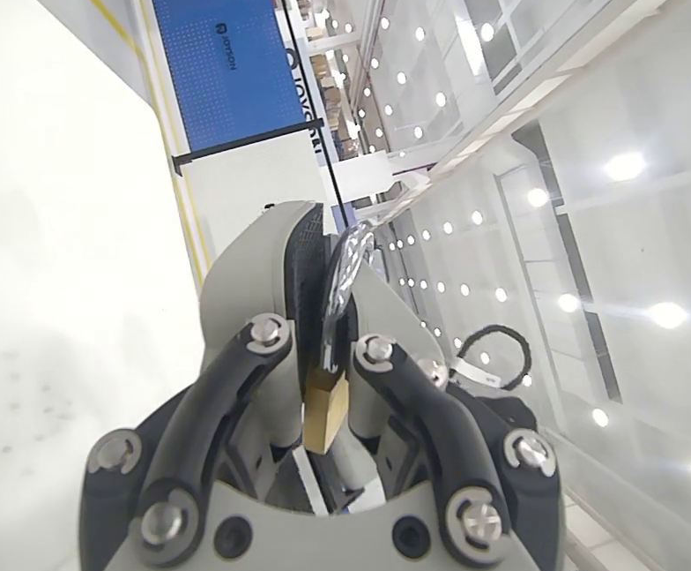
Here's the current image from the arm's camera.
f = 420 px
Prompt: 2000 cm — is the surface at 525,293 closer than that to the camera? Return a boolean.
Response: True

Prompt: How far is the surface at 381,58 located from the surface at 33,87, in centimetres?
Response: 1008.4 cm

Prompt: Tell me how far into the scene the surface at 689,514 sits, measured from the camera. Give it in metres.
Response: 7.037 m

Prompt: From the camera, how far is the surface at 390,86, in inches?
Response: 362.7 in

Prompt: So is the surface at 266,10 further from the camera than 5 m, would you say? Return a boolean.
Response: False

